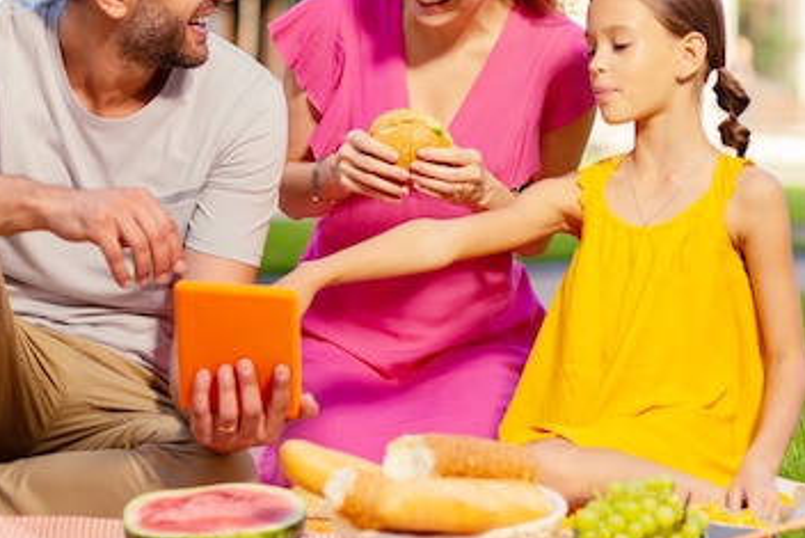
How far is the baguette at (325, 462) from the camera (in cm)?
411.7
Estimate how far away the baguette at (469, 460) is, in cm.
402.3
